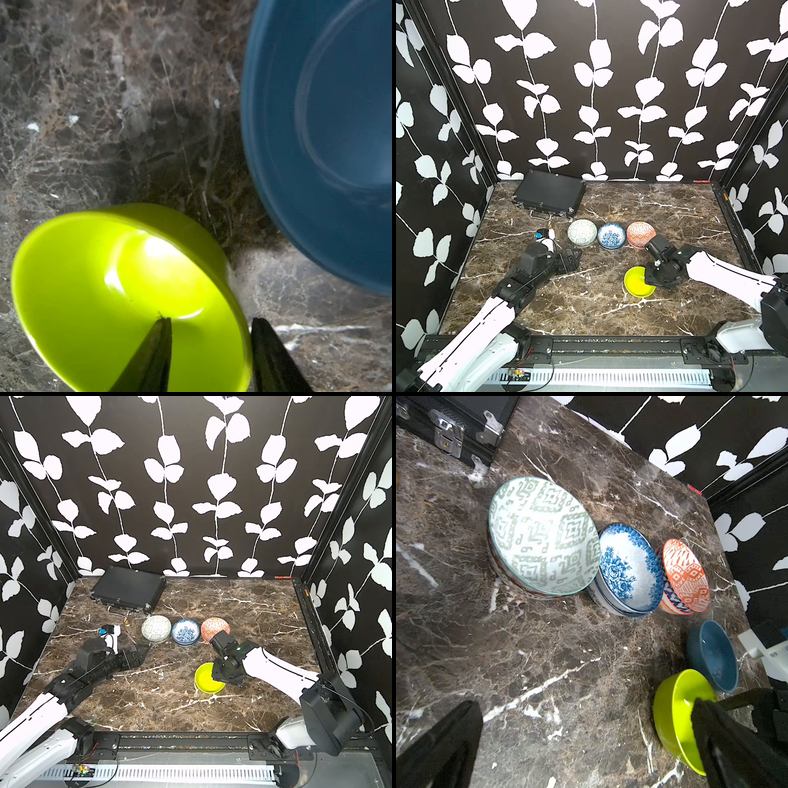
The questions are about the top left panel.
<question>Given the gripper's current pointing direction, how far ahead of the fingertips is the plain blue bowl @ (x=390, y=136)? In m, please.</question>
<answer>0.032 m</answer>
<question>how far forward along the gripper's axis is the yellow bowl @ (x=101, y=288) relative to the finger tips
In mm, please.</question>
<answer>33 mm</answer>
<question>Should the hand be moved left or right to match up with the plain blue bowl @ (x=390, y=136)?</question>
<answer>Right</answer>
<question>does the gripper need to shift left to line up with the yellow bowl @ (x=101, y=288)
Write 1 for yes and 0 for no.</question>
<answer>1</answer>
